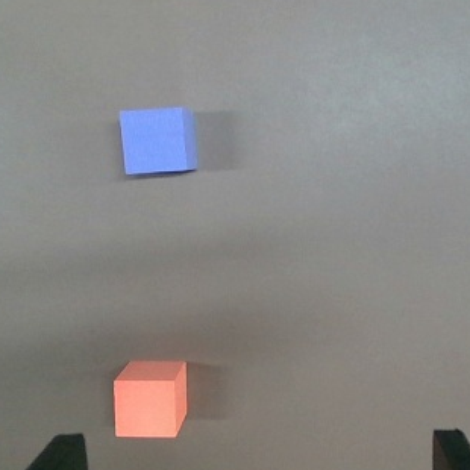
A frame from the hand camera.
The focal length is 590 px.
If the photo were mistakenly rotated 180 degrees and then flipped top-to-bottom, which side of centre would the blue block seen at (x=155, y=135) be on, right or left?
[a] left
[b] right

[b] right

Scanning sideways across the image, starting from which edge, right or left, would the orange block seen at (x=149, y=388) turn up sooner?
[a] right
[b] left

[b] left

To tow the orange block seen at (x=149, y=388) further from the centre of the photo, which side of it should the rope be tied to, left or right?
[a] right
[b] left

[b] left

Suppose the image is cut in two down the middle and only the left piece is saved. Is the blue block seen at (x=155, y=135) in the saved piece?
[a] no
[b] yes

[b] yes

